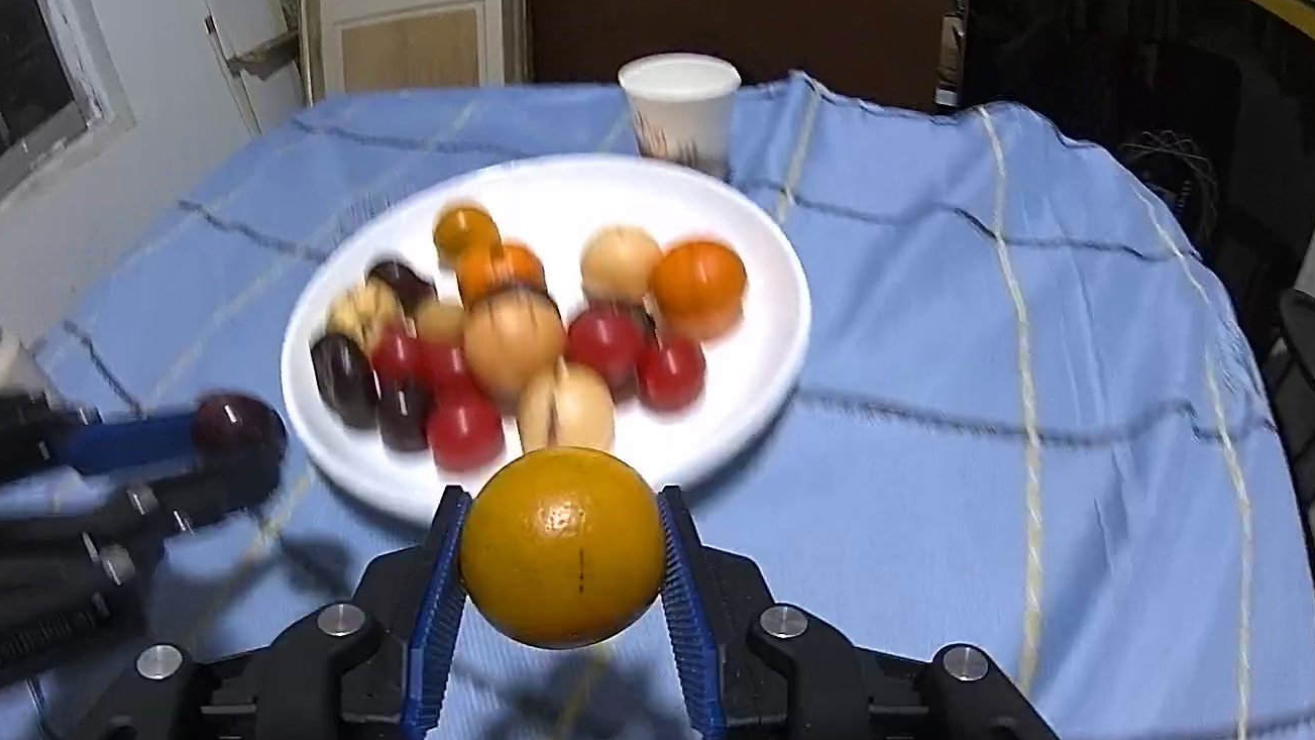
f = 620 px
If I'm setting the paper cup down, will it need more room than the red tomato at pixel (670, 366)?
yes
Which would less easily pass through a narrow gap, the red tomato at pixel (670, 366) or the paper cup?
the paper cup
